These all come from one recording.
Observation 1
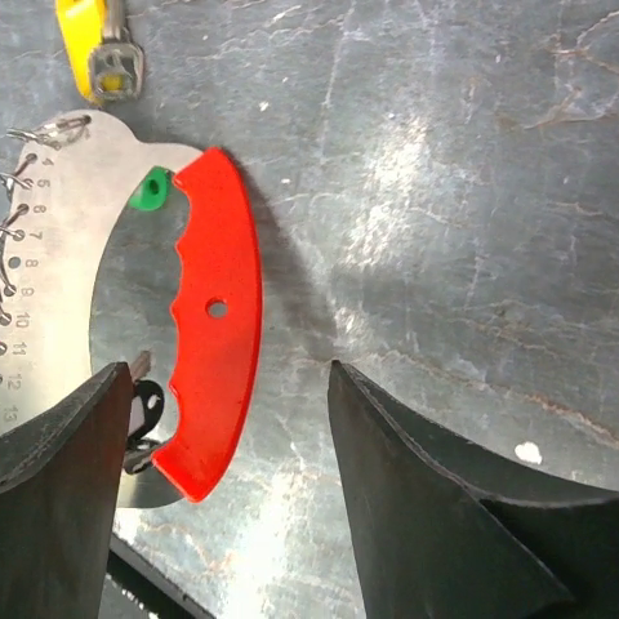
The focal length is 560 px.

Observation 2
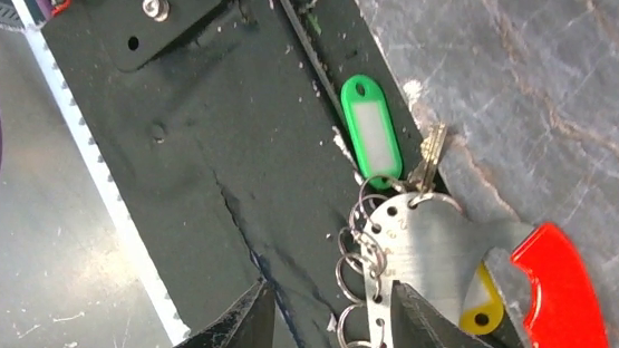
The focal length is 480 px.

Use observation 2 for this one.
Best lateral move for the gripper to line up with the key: right.
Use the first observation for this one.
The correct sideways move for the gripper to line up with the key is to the left.
